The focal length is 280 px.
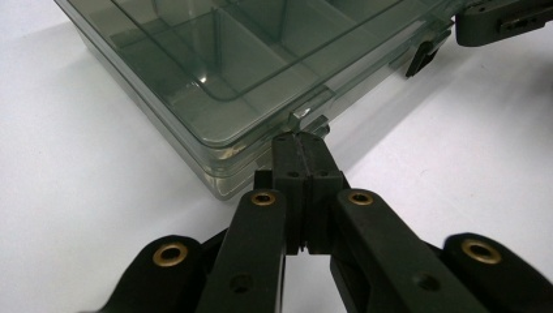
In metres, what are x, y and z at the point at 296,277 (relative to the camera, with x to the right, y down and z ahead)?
(0.008, 0.049, 0.115)

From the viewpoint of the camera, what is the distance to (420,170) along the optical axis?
0.15 m

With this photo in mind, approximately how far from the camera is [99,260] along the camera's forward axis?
0.11m

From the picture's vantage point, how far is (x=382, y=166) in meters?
0.15

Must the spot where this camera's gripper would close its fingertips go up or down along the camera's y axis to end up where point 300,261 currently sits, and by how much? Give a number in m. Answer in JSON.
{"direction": "down", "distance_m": 0.042}

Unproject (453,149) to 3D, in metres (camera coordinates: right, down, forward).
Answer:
(0.101, -0.004, 0.162)

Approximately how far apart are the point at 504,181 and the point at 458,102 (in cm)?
5.7

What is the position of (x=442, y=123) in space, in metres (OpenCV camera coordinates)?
(0.101, -0.020, 0.171)

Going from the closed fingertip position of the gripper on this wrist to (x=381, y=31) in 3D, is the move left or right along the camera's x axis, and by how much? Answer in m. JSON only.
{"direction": "right", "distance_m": 0.036}

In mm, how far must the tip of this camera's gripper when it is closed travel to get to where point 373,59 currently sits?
59

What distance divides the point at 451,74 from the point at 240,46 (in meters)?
0.15

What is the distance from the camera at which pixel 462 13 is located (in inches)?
6.24

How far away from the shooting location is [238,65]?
0.464 ft

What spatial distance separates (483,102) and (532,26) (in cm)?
4.8

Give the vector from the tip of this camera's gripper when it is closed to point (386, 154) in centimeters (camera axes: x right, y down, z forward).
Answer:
(5.0, -0.3, 4.1)

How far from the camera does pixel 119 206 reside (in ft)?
0.39

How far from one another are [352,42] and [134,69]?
0.275ft

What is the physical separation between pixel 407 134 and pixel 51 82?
0.638ft

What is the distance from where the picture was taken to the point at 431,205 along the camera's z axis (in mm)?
141

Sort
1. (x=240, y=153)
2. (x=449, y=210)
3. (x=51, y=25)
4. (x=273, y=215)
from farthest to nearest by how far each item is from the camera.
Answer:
(x=51, y=25) > (x=449, y=210) > (x=240, y=153) > (x=273, y=215)

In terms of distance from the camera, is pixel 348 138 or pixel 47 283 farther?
pixel 348 138

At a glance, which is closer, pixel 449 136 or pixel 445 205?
pixel 445 205

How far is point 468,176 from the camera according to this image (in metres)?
0.15

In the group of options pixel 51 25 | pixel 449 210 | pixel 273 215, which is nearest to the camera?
pixel 273 215

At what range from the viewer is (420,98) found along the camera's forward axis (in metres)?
0.18

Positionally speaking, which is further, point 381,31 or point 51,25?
point 51,25

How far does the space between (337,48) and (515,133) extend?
143 millimetres
